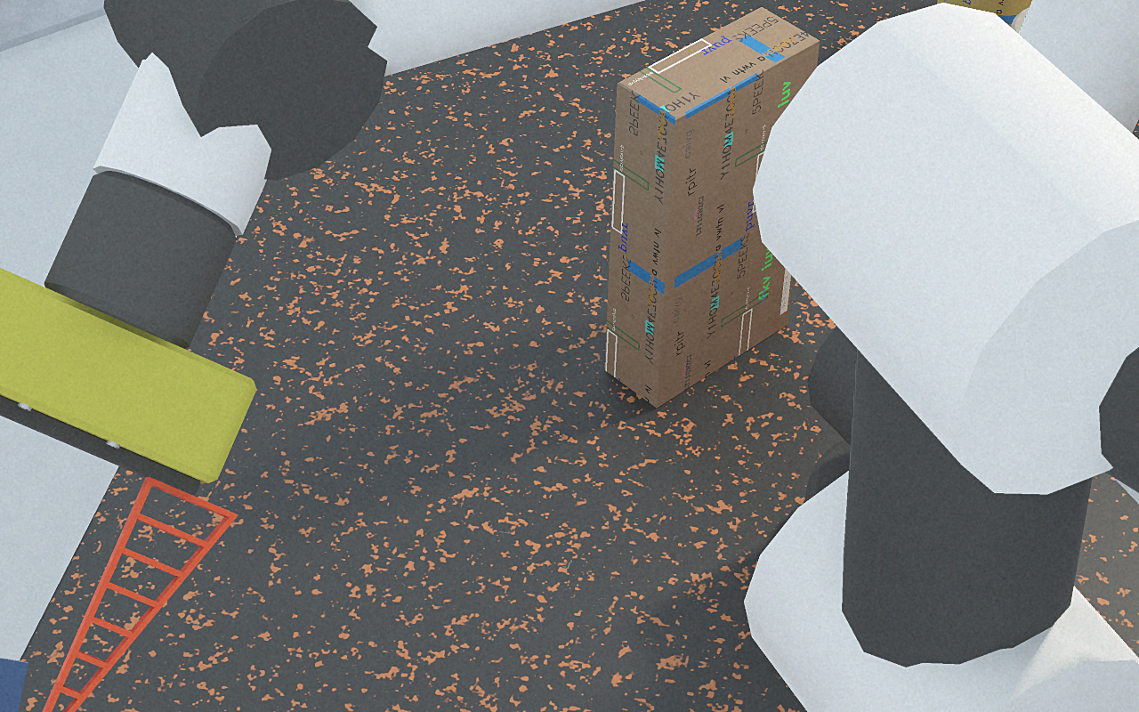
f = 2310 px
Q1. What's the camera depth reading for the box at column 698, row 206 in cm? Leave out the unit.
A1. 111

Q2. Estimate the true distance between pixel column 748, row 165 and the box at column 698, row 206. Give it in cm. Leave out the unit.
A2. 3

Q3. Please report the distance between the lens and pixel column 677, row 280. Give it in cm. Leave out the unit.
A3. 113

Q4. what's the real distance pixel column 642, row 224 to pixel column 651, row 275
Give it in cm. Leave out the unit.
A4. 3

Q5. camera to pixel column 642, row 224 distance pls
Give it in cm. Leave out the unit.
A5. 111

